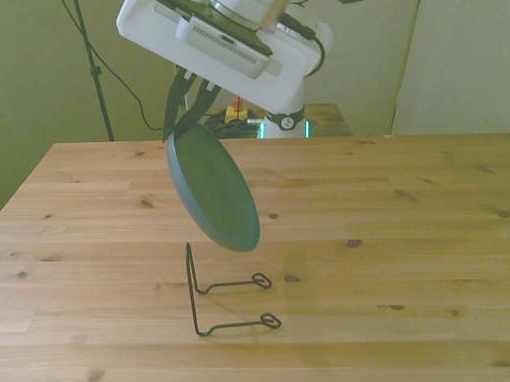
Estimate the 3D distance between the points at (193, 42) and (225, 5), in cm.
5.7
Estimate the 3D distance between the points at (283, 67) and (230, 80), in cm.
5.8
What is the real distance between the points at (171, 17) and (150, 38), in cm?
3.0
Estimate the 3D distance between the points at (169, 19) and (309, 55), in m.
0.151
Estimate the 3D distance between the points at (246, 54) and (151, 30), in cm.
9.8
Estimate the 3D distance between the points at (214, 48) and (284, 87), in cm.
8.6
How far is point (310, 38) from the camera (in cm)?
40.6
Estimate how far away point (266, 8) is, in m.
0.359
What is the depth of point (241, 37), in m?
0.397
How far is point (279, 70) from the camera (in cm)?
41.5
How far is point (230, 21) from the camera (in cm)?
37.2
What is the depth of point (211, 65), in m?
0.410
